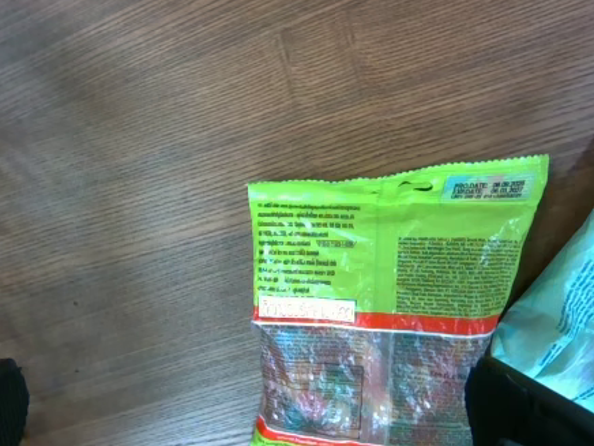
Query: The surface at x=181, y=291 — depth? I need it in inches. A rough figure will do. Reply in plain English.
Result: From the viewpoint of this photo, the surface at x=181, y=291 is 10 in away.
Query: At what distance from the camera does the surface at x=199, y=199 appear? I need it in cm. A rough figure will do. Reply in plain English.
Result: The range from the camera to the surface at x=199, y=199 is 25 cm.
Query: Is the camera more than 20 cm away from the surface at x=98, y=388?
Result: yes
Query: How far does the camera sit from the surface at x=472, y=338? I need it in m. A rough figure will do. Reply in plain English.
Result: The z-distance from the camera to the surface at x=472, y=338 is 0.23 m.
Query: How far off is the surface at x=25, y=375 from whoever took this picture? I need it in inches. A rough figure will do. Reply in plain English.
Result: The camera sees the surface at x=25, y=375 at a depth of 11 in.
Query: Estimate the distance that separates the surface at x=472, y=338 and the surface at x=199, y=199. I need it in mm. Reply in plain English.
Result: The actual distance between the surface at x=472, y=338 and the surface at x=199, y=199 is close to 161 mm.
